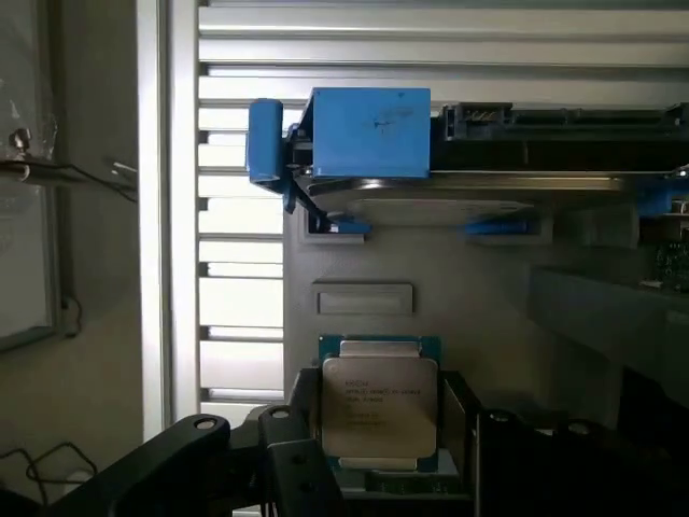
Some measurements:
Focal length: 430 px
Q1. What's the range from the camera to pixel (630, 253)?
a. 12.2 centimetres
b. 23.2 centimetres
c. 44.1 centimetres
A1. b

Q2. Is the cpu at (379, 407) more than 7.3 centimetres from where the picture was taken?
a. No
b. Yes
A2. b

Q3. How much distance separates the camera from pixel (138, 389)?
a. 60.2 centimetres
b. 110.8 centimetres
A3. b

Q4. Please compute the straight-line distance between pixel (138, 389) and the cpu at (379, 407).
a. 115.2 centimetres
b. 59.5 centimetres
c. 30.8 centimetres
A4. a

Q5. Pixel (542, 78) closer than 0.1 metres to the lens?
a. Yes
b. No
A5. b

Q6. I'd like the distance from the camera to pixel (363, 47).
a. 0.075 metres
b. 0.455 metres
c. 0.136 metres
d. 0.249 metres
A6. d

